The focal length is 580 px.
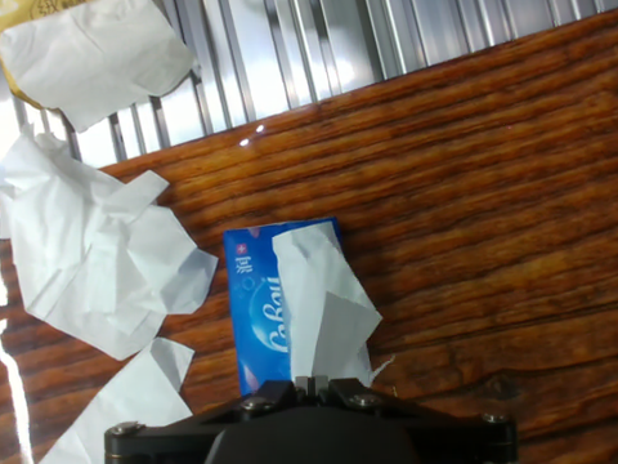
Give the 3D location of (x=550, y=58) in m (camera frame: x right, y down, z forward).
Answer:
(0.210, -0.151, 0.502)

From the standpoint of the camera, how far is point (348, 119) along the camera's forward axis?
509mm

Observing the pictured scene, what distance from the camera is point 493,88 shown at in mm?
504

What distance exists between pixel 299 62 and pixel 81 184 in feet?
0.708

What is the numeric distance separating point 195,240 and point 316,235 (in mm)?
132

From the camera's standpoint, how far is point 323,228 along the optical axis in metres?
0.440

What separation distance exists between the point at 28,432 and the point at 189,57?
35.1cm

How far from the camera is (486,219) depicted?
0.499 meters

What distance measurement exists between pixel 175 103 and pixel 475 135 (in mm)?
265

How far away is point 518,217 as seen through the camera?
0.497 meters

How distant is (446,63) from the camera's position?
50.7 cm

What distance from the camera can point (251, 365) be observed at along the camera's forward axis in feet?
1.496

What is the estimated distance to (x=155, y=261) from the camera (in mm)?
476

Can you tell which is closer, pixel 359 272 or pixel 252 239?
pixel 252 239

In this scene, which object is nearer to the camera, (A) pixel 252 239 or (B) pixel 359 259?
(A) pixel 252 239

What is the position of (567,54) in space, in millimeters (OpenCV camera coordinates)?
(224, -154, 502)

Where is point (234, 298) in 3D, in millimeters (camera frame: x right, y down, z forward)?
(-58, 52, 460)

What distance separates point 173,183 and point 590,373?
39.2 centimetres

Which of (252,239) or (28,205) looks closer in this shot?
(252,239)

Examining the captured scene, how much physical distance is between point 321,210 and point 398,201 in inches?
2.66

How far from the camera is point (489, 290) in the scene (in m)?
0.495
